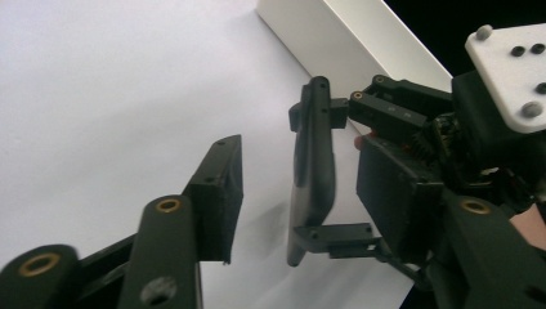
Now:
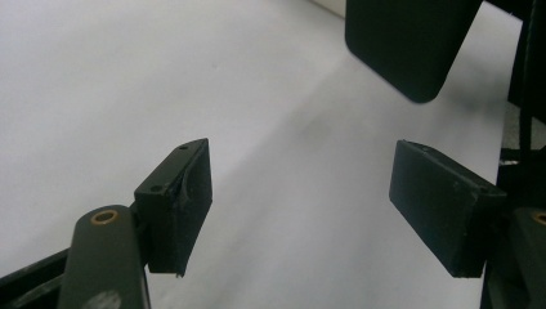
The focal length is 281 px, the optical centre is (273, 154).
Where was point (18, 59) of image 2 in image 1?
[96, 116]
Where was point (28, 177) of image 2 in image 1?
[88, 219]
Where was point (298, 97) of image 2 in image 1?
[288, 189]
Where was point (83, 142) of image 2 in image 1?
[127, 198]
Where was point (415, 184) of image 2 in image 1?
on the gripper
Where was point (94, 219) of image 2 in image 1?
on the gripper
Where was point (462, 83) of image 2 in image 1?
hidden
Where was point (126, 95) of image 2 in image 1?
[164, 164]
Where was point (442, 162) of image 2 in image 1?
on the gripper
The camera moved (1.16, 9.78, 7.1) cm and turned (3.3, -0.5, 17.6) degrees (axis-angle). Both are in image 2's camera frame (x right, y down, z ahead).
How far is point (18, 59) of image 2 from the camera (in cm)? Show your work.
Match in image 1: (96, 116)
Lens distortion: small
With the camera's turn undone = (96, 116) rotated by (-3.3, 0.5, -17.6) degrees = (99, 187)
Parallax in y = 187 - 59 = 128 px
Pixels from centre = 187 - 154 = 33 px
Depth = (focal length * move down - pixels from centre * move ahead) / parallax = (281 * 9.78 - 33 * 7.1) / 128 = (2748.18 - 234.3) / 128 = 2513.88 / 128 = 19.6 cm
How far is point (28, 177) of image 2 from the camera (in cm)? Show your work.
Match in image 1: (88, 219)
Lens distortion: small
With the camera's turn undone = (88, 219) rotated by (-3.3, 0.5, -17.6) degrees = (119, 289)
Parallax in y = 289 - 177 = 112 px
Pixels from centre = 289 - 154 = 135 px
Depth = (focal length * move down - pixels from centre * move ahead) / parallax = (281 * 9.78 - 135 * 7.1) / 112 = (2748.18 - 958.5) / 112 = 1789.68 / 112 = 16.0 cm
